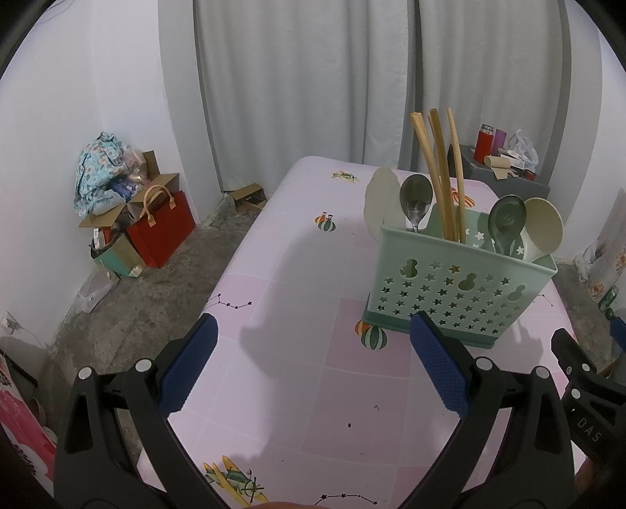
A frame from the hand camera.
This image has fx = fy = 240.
Please give distance of the pink table seen at (294, 371) from the pale green utensil holder seen at (462, 289). [m] Format: JSON
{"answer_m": 0.194}
camera to the pink table seen at (294, 371) distance pls
[m] Format: JSON
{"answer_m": 0.241}
Tell me the distance between the point at (360, 276) and the point at (469, 93). [m] Format: JSON
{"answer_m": 1.253}
Guess how far the pale green utensil holder seen at (462, 289) is from the lens. [m] Format: JSON
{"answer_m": 0.187}
Find the depth of the point at (288, 429). [m] Format: JSON
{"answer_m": 0.191}
